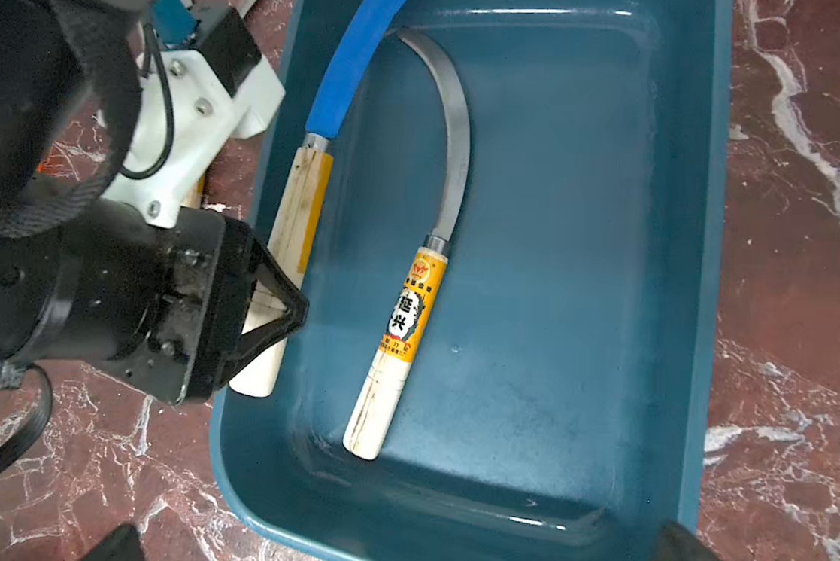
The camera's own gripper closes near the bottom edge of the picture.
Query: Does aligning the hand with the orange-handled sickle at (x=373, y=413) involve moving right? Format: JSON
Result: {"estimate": false}
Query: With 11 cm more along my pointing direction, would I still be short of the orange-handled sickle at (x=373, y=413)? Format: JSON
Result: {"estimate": true}
